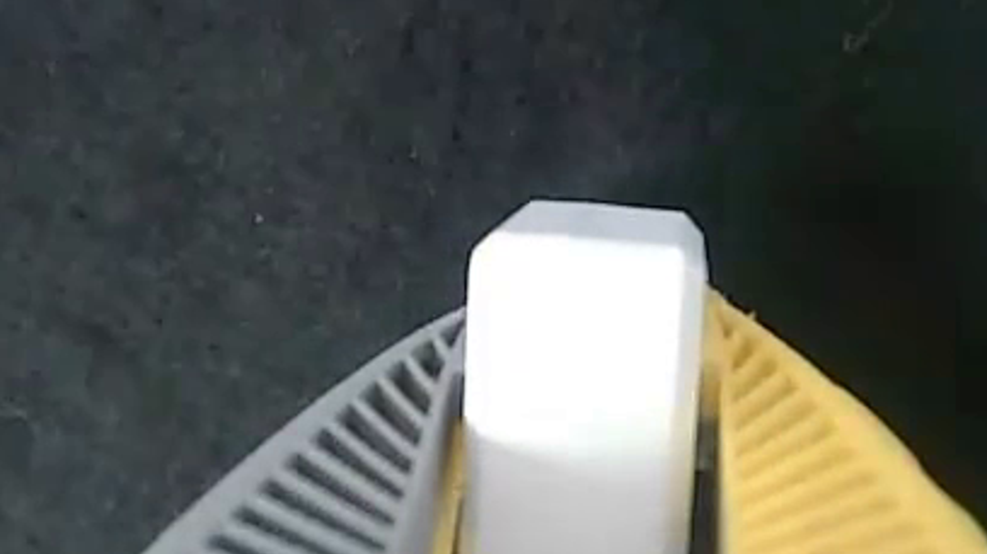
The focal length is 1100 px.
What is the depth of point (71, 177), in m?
0.148
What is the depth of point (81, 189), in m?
0.148
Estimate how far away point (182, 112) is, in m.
0.145
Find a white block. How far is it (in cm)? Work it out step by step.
Position in the image: (581, 497)
Opposite edges: (466, 477), (693, 492)
Size in pixels = √((693 - 466)² + (492 - 477)²) = 227 px
Physical size ≈ 2.2 cm
Depth = focal length · physical size / size in pixels = 1100 · 2.2 / 227 = 10.7 cm
